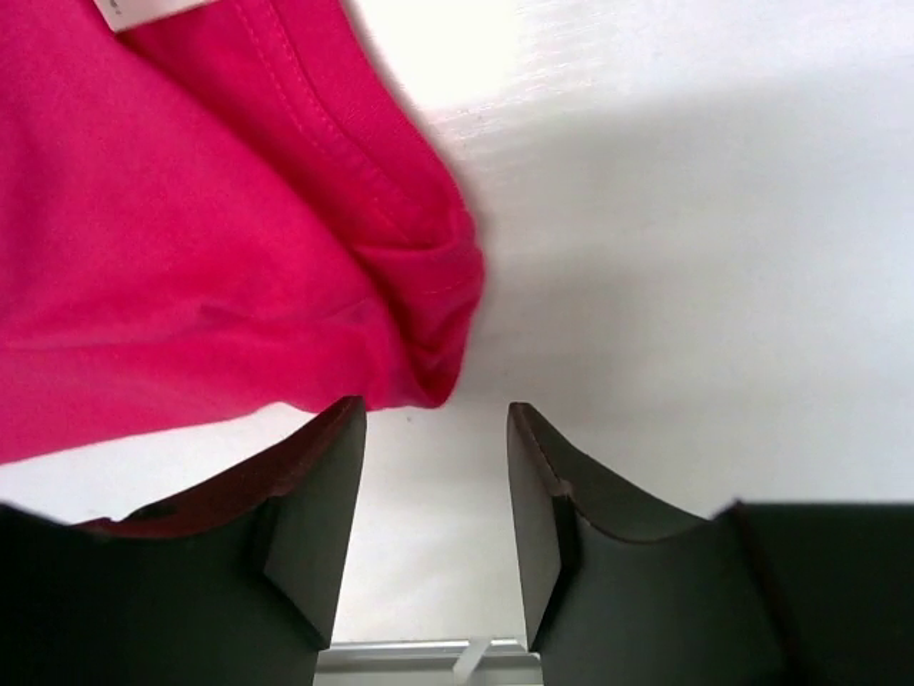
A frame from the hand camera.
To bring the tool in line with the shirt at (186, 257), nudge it left.
